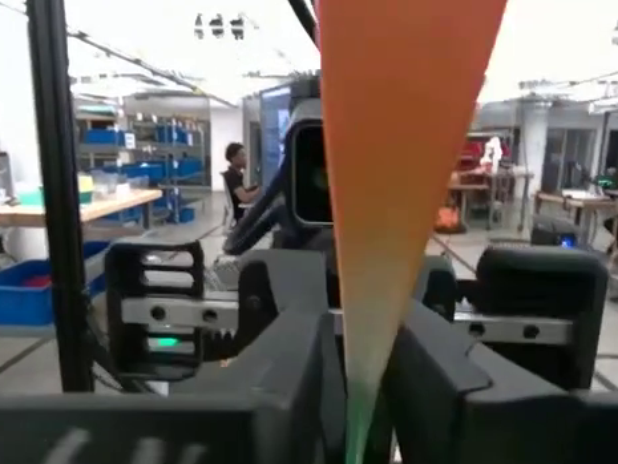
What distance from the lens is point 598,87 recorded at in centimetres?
497.5

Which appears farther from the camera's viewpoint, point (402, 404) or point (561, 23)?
point (561, 23)

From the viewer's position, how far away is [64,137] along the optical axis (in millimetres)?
536

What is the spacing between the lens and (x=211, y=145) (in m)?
5.321

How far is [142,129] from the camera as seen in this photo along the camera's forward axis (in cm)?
527.2

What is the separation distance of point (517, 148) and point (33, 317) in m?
5.403

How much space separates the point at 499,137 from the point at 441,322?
237.24 inches

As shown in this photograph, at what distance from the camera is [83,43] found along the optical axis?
4702 mm

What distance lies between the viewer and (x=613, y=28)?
4643 mm

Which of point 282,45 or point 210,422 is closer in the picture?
point 210,422

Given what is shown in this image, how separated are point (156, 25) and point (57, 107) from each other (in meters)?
4.895

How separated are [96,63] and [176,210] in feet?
6.190

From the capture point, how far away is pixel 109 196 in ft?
8.834

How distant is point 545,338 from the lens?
0.546 ft

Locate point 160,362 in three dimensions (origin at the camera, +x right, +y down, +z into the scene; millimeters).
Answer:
(-58, 51, 168)

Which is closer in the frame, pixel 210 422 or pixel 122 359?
pixel 210 422

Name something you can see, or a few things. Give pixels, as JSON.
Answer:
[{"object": "orange handle", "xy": [355, 380]}]

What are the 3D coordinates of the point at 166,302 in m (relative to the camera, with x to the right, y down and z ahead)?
(-0.054, 0.027, 0.162)
